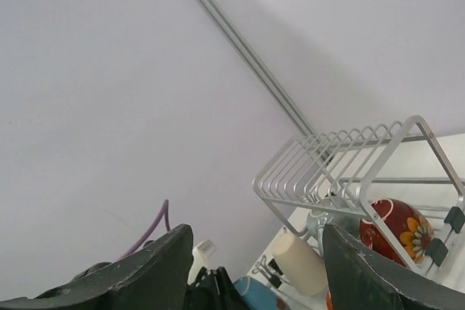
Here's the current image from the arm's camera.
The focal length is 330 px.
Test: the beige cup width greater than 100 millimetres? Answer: no
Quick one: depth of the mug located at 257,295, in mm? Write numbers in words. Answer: five hundred fifty-eight millimetres
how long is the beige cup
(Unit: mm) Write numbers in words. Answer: one hundred twenty-five millimetres
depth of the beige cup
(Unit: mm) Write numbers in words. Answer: five hundred sixty-eight millimetres
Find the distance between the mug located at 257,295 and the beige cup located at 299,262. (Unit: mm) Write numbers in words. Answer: ninety-two millimetres
